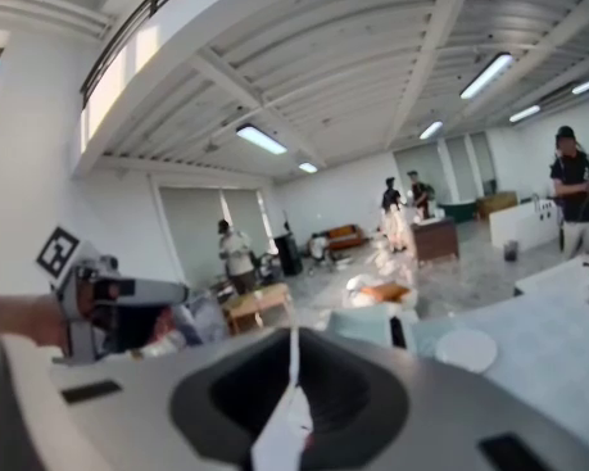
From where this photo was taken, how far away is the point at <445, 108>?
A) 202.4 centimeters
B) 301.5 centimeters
B) 301.5 centimeters

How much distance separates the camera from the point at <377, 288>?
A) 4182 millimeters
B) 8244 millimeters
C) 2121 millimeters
C) 2121 millimeters

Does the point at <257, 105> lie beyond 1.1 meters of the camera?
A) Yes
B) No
A) Yes

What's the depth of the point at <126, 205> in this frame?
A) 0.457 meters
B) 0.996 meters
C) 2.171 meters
C) 2.171 meters

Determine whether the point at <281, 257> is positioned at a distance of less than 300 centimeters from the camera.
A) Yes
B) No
B) No

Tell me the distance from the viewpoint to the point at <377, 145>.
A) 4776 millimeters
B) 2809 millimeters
A) 4776 millimeters

